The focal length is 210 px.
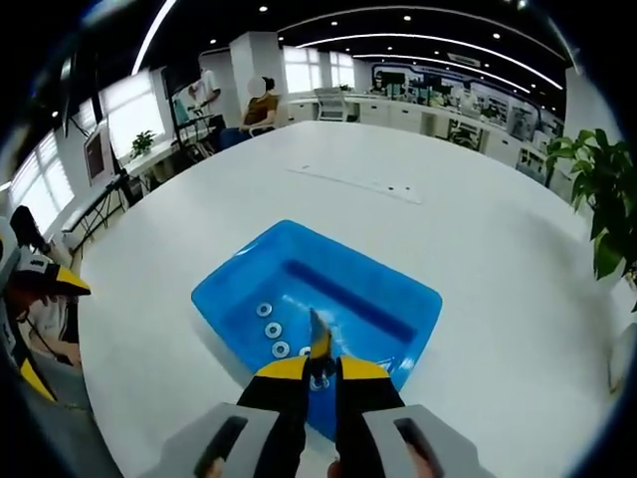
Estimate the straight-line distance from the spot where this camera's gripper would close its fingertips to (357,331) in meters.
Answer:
0.058

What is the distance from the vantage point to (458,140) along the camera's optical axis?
114.95 inches

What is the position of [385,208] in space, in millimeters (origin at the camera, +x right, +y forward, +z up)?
(99, 310, 68)

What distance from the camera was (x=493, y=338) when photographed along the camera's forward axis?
149mm

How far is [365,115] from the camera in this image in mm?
2018

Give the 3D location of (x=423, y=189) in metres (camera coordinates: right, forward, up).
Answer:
(0.192, 0.350, 0.118)

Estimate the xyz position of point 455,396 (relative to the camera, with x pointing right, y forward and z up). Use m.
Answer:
(0.114, 0.120, -0.123)

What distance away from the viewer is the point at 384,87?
3.268 metres

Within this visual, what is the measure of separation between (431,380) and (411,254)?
0.489 feet

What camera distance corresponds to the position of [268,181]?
0.408 metres

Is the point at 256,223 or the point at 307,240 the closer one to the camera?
the point at 307,240

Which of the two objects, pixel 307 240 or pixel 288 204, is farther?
pixel 288 204

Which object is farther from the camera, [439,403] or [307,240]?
[307,240]

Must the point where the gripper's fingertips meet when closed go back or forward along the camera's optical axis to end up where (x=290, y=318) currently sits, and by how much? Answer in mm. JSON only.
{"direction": "forward", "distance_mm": 63}

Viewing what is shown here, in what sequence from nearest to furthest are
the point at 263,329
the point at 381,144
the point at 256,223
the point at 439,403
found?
the point at 439,403
the point at 263,329
the point at 256,223
the point at 381,144

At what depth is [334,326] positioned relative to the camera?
181mm

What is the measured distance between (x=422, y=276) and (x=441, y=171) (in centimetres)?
33.9

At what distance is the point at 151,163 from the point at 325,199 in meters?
1.957

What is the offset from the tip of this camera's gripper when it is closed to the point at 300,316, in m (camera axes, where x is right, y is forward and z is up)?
(-0.024, 0.064, 0.002)

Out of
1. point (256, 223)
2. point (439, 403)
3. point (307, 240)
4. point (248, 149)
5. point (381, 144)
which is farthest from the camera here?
point (248, 149)

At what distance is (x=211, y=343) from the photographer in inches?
6.87

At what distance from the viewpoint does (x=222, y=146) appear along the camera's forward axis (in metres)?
1.708

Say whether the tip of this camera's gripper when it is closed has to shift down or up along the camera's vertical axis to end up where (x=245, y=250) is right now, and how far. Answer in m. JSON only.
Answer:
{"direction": "up", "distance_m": 0.064}

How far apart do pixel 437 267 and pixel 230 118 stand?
15.106 ft

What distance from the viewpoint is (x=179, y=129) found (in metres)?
1.223

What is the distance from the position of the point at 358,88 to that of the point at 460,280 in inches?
241.59

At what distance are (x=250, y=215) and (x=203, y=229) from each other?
0.277 feet
